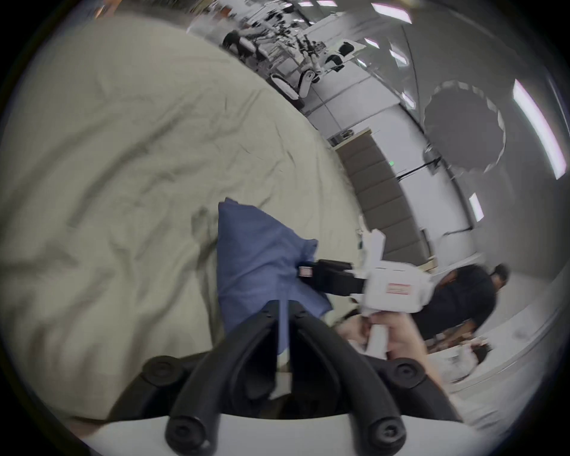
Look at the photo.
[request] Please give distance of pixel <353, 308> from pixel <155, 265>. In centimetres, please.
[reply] 50.4 centimetres
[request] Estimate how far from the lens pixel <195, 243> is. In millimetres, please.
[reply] 164 millimetres
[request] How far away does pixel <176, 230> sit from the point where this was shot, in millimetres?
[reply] 152 millimetres
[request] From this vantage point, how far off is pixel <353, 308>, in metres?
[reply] 0.449 metres
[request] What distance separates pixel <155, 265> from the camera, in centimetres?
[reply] 12.2 centimetres
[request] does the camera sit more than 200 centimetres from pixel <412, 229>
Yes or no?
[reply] No
